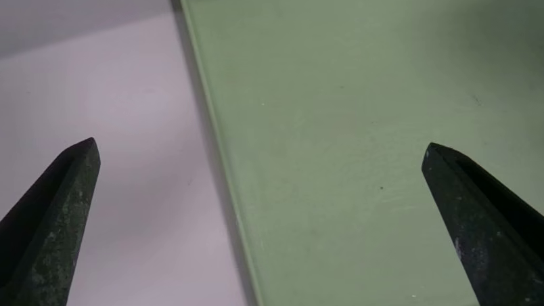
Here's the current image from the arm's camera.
From where the picture was taken, point (x=215, y=26) is about 27.0 cm away.
The scene depth at point (x=273, y=208) is 25.9 cm.
Measured in 3D, the distance from point (x=273, y=208) to point (x=336, y=4) is 13.2 cm.
Straight-line distance, point (x=166, y=63) to point (x=251, y=293): 14.8 cm.
The image puts point (x=166, y=63) at a depth of 26.7 cm.
In this image, the depth of point (x=251, y=293) is roughly 25.3 cm.
Looking through the camera, point (x=285, y=68) is about 27.1 cm away.
